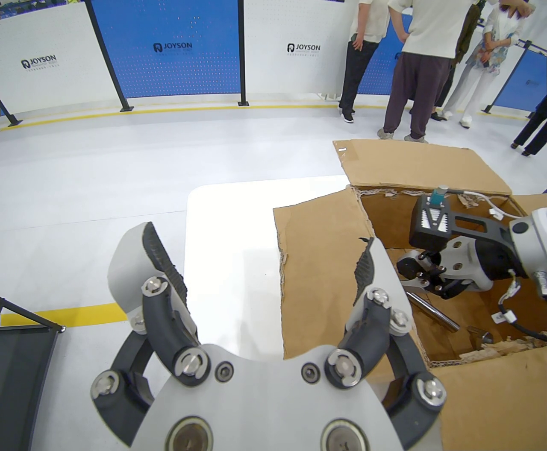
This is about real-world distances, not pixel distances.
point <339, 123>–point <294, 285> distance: 276 cm
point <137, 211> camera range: 139 cm
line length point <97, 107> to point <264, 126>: 211 cm
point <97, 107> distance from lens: 240 cm
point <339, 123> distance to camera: 247 cm
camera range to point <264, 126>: 230 cm
